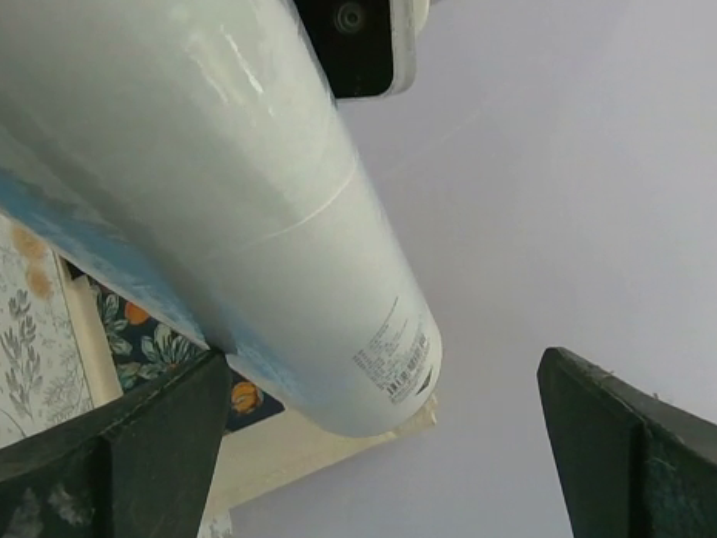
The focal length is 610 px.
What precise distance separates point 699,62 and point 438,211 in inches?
13.05

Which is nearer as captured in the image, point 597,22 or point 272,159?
point 272,159

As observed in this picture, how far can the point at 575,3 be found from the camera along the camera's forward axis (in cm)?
71.9

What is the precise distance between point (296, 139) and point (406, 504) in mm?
568

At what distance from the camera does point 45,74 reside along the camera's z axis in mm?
74

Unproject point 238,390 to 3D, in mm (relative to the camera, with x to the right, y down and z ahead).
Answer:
(-96, 97, 485)

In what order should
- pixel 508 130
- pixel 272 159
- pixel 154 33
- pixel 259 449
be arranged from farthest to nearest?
pixel 508 130
pixel 259 449
pixel 272 159
pixel 154 33

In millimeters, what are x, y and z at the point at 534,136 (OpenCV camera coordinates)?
(201, -151, 684)

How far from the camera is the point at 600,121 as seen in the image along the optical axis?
66.6 cm

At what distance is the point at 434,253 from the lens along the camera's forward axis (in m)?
0.680

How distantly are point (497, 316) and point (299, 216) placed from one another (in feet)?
1.804

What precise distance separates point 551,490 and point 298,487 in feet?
0.860

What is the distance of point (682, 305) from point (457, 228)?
24.6 centimetres

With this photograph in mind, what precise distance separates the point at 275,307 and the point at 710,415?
0.562 meters

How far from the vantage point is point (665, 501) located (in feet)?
0.260

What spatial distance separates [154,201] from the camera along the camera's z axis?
94 mm

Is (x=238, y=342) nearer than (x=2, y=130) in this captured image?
No

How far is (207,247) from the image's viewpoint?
10.7cm

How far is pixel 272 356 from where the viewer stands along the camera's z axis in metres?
0.142

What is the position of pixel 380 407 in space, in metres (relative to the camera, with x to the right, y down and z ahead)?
(0.006, 0.040, 0.173)

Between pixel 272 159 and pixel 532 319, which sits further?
pixel 532 319

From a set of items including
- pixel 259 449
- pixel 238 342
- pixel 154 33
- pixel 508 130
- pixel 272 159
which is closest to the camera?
pixel 154 33

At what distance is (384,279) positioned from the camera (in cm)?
14.7
